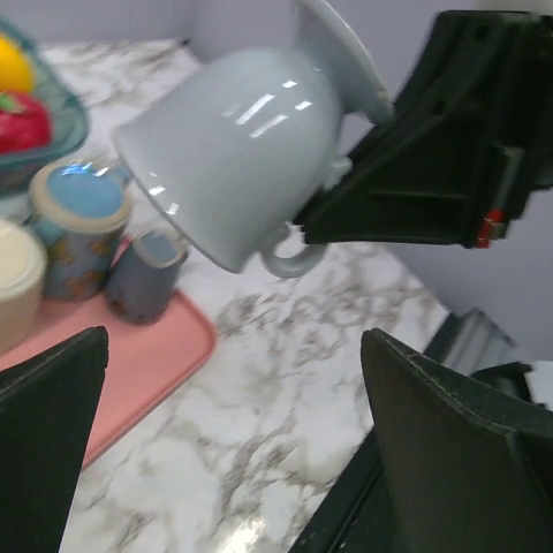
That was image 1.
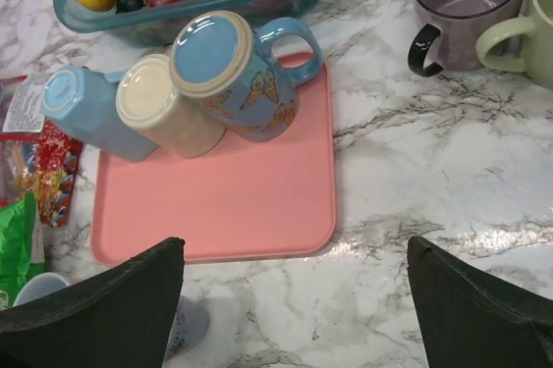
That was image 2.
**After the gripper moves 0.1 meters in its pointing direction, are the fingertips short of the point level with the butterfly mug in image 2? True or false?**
True

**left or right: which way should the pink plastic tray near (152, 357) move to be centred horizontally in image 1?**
right

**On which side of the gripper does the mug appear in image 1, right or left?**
left

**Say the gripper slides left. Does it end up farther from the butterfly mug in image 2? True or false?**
False

